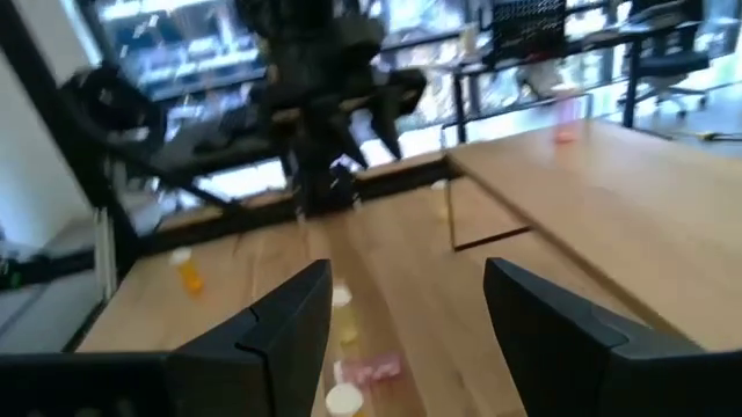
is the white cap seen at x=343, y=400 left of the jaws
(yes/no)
yes
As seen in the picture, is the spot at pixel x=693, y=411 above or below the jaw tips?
below
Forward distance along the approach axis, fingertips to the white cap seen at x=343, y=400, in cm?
12
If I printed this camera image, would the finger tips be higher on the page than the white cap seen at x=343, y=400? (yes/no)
yes
